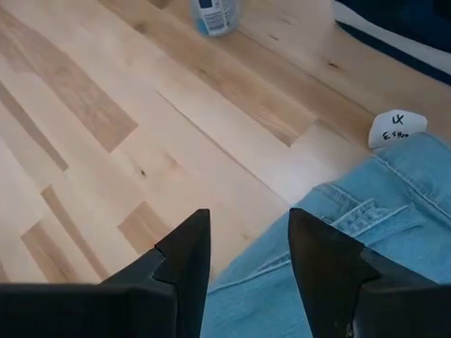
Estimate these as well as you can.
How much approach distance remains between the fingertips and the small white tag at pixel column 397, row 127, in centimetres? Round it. ~17 cm
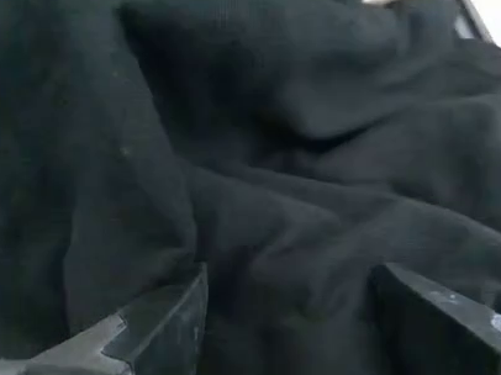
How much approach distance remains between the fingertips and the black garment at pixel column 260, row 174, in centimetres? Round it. ~2 cm
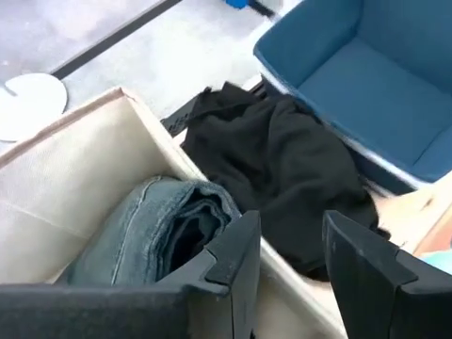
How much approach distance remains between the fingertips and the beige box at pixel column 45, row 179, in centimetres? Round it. ~15 cm
